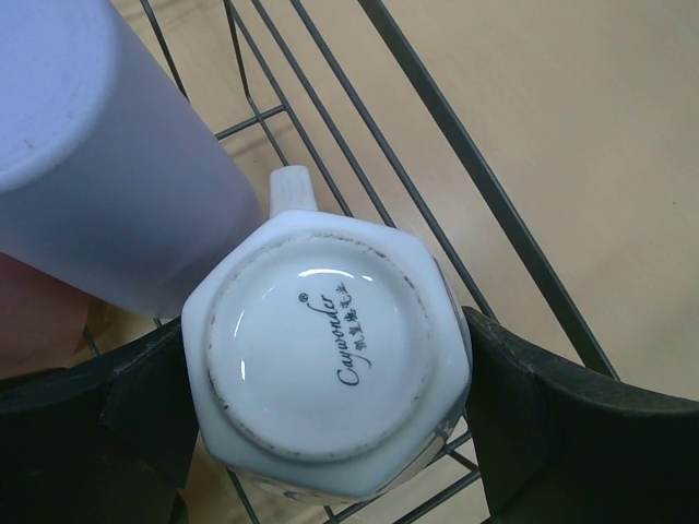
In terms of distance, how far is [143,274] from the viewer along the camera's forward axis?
13.1cm

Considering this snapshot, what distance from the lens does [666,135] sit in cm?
26.6

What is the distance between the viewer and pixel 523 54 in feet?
0.89

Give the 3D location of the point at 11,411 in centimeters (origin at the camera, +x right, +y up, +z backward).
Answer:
(-5.2, -2.2, -6.4)

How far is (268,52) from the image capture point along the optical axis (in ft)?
0.83

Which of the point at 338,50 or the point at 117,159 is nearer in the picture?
the point at 117,159

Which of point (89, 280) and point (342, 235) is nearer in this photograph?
point (342, 235)

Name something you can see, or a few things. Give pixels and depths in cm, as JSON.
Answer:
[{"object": "lavender cup", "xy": [98, 164], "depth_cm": 8.8}, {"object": "white handled mug", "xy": [327, 350], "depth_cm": 8.5}]

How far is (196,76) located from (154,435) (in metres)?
0.21

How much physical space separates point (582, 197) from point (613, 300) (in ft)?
0.21

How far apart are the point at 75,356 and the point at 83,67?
6.57 inches

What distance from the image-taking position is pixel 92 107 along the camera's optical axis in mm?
82

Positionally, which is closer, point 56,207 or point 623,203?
point 56,207

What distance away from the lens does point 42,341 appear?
0.545 feet

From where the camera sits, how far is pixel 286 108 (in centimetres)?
24.0

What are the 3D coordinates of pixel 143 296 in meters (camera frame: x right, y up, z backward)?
(-0.072, -0.010, -0.146)

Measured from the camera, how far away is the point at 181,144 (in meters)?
0.11

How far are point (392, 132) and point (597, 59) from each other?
0.15m
